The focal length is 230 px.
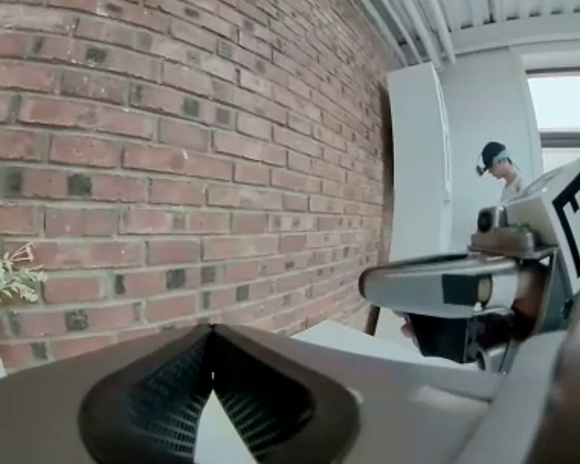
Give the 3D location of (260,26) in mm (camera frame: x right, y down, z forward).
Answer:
(-43, -579, 517)

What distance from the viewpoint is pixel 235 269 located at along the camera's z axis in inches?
20.98

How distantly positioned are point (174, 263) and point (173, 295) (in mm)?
68

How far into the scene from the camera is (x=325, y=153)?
0.796 metres

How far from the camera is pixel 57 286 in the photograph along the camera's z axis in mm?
240

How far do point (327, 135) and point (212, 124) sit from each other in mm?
477

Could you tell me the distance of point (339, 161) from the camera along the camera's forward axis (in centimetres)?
87.4

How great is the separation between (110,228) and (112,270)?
0.253 ft

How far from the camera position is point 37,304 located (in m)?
0.214

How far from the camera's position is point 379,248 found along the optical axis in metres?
1.319

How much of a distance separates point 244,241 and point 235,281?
99 millimetres

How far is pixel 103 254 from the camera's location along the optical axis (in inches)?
11.73

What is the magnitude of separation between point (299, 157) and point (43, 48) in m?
0.666

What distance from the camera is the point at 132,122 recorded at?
30.8 cm

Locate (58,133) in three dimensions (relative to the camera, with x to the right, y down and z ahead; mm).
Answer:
(-343, -153, 216)

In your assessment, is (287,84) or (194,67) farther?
(287,84)

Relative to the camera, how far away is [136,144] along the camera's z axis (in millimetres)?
320

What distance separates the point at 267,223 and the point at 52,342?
53.7 centimetres

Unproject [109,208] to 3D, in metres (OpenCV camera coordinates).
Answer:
(-0.293, -0.037, 0.299)

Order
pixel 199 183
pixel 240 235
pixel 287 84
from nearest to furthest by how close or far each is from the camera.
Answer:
pixel 199 183
pixel 240 235
pixel 287 84

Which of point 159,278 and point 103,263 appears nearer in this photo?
point 103,263

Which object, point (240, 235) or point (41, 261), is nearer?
point (41, 261)

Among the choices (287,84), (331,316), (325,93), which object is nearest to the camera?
(287,84)
